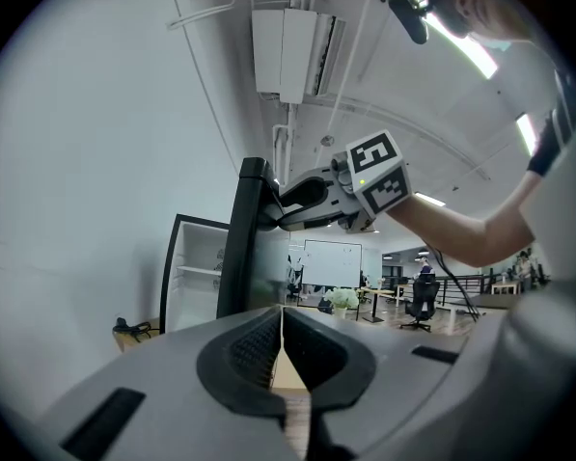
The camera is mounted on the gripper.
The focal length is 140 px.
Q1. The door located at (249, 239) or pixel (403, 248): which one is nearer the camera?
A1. the door located at (249, 239)

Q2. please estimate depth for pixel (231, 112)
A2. about 120.2 cm

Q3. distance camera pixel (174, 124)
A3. about 54.5 cm

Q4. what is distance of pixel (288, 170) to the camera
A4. about 260.0 cm

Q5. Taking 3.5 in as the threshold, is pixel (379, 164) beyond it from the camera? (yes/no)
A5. yes

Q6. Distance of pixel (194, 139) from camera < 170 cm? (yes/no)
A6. yes

